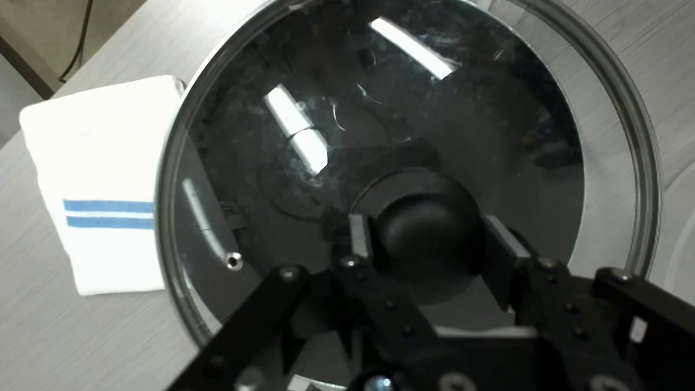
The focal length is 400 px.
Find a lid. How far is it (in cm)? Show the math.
Position in the image: (351, 91)
Edges: (158, 184), (644, 108)
Span in pixels = √((644 - 158)² + (184 - 108)²) = 492 px
True span ≈ 25.4 cm
Distance = focal length · true span / span in pixels = 400 · 25.4 / 492 = 20.7 cm
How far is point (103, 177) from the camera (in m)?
0.344
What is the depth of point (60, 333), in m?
0.393
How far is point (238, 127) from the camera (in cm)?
20.8
